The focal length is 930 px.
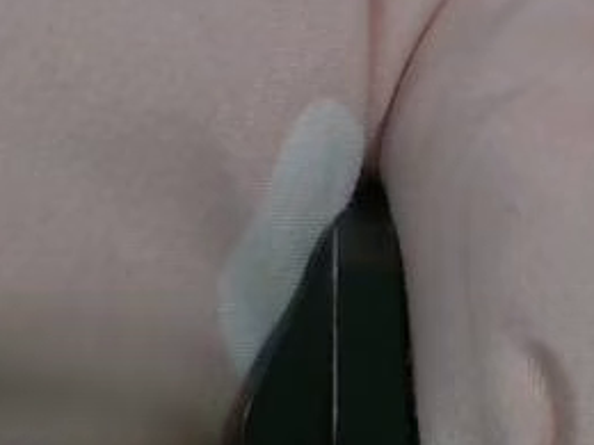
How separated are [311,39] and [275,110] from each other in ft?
0.034

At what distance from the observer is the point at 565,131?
8.4 centimetres

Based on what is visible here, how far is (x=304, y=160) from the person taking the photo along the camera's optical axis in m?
0.091

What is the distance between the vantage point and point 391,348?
75 mm

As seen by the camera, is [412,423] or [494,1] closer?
[412,423]

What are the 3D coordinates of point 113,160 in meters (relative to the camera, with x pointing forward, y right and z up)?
(0.080, -0.016, 0.006)

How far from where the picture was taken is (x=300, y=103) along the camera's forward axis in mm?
92

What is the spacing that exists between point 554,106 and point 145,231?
0.133 feet

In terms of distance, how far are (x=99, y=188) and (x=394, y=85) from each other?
36 mm

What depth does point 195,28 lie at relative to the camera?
0.294ft

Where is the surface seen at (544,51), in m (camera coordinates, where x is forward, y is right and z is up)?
(0.095, 0.026, 0.018)

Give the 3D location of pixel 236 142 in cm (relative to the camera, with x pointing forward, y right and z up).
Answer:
(8.8, -0.6, 0.8)

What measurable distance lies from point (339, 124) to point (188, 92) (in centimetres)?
1.6

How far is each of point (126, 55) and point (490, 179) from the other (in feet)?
0.114

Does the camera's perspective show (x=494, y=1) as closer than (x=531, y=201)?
No

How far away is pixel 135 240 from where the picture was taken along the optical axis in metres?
0.080

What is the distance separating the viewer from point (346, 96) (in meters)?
0.095

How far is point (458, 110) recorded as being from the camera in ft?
0.295

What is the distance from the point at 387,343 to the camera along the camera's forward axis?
0.246ft

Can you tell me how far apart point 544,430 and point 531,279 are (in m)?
0.011
